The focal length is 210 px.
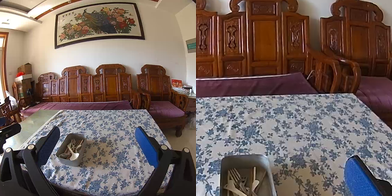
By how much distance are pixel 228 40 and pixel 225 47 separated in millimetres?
59

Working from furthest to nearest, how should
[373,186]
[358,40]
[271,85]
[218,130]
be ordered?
[358,40], [271,85], [218,130], [373,186]

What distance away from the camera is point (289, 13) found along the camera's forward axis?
5.080ft

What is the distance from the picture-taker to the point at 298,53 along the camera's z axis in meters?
1.631

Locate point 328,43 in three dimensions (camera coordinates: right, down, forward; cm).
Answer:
(29.2, -44.3, 167.9)

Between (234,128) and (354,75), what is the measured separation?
0.757 meters

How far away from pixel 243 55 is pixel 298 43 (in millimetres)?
435

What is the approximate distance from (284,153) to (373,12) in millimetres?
1606

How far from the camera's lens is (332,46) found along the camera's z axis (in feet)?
5.542

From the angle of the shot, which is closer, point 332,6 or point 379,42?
point 332,6

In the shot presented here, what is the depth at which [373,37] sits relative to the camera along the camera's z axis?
1749 mm

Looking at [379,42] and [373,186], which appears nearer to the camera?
[373,186]

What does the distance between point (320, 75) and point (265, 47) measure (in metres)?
0.489

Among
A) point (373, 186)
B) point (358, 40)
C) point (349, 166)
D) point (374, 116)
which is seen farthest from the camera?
point (358, 40)

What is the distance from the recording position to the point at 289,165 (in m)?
0.587

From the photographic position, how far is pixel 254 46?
5.076 feet

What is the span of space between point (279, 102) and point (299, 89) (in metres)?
0.450

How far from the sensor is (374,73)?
1810 millimetres

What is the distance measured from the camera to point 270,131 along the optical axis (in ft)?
2.395

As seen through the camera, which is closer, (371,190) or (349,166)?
(371,190)

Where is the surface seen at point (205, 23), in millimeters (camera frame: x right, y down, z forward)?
(-647, -570, 1423)

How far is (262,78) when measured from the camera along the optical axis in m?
1.519

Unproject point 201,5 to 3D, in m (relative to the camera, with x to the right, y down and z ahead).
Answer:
(-0.672, -0.705, 1.385)
